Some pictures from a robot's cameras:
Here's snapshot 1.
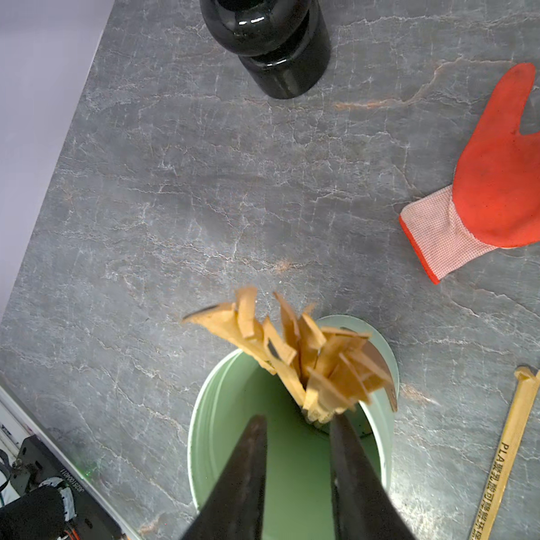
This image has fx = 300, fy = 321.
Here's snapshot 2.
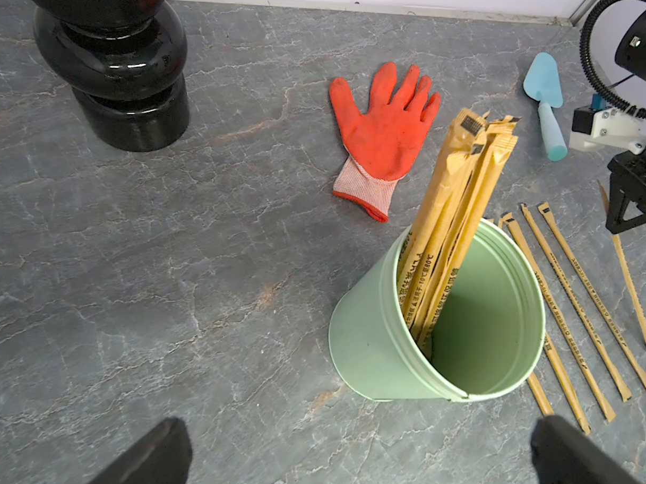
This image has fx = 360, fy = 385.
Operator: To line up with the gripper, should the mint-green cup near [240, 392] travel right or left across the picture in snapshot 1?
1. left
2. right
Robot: 2. right
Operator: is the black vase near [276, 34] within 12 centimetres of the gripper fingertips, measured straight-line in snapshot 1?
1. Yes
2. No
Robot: 2. No
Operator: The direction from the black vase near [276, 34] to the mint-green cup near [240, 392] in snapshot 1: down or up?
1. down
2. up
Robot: 1. down
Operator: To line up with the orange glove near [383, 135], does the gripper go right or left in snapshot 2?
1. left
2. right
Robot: 2. right
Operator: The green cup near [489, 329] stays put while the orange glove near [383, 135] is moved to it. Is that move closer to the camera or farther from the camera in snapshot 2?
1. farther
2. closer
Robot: 2. closer
